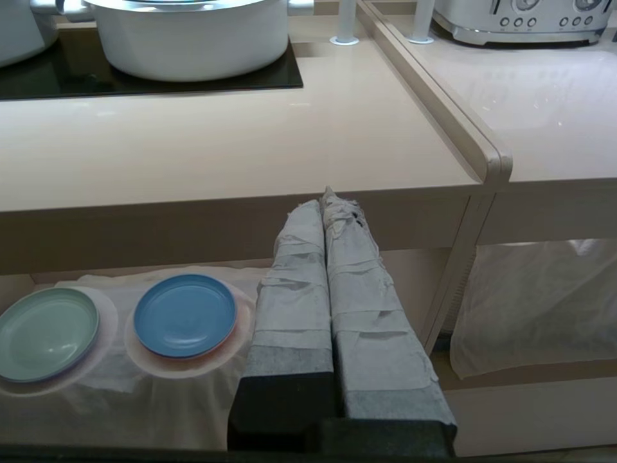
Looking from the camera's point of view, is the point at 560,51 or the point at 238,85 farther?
the point at 560,51

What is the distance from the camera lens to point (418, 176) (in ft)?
1.487

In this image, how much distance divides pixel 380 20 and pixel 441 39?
127 mm

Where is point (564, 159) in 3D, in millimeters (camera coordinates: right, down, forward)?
(297, -84, 492)

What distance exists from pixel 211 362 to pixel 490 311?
1.702 feet

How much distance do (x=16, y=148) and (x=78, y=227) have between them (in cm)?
16.7

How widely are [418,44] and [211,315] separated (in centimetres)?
65.9

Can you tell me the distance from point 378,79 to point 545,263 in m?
0.422

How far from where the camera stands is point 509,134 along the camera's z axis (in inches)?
21.09

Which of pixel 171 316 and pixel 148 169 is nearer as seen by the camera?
pixel 148 169

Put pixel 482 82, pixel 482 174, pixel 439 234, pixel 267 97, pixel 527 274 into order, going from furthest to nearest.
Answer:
pixel 527 274, pixel 482 82, pixel 267 97, pixel 439 234, pixel 482 174

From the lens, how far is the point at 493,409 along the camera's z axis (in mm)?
858

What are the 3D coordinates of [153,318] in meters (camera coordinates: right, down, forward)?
(-0.301, 0.169, 0.778)

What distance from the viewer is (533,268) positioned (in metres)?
0.724

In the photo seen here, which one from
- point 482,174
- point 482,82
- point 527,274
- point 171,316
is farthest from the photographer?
point 171,316

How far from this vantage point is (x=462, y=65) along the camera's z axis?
0.717 m

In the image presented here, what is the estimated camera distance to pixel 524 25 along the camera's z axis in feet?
2.480

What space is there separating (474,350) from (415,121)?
50.5 cm

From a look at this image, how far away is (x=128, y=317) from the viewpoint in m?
0.784

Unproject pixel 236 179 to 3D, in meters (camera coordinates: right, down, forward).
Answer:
(-0.079, -0.056, 0.442)

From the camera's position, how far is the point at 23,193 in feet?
1.351

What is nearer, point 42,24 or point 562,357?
point 42,24

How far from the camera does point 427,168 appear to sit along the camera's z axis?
466 mm
